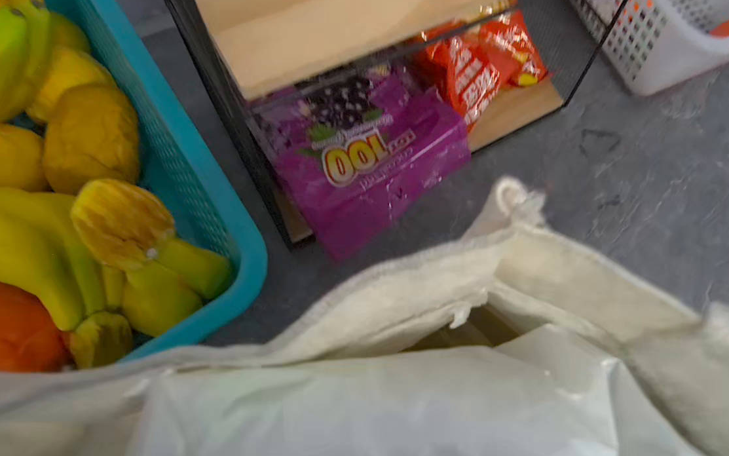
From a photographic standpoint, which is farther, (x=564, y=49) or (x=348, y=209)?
(x=564, y=49)

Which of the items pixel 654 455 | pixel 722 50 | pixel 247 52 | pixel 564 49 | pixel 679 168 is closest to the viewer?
pixel 654 455

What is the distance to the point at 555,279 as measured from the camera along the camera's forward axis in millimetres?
98

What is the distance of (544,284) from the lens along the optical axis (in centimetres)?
10.1

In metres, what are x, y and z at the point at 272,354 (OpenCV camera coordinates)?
(-0.018, 0.025, 0.095)

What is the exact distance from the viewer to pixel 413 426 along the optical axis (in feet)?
0.289

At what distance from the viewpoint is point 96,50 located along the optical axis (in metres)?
0.415

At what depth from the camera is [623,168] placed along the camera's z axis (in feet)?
1.331

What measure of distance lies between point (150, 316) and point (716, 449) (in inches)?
11.54

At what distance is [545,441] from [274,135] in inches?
10.97

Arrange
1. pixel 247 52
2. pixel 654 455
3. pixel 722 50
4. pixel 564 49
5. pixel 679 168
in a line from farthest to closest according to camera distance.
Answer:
pixel 564 49 → pixel 679 168 → pixel 722 50 → pixel 247 52 → pixel 654 455

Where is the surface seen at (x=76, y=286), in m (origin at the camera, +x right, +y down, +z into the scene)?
(-0.164, 0.034, 0.288)

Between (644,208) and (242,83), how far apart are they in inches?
14.37

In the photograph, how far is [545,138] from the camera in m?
0.419

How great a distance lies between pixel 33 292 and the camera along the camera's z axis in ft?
0.899

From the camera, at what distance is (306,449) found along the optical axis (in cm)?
8.9

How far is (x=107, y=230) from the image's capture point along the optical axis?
236 millimetres

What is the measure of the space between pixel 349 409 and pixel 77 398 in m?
0.054

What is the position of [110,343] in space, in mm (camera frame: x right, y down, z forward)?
(-152, 68, 295)

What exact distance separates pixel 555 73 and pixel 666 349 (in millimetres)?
421

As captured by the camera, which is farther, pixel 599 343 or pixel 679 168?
pixel 679 168

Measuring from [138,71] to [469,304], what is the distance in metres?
0.281

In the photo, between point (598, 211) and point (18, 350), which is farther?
point (598, 211)
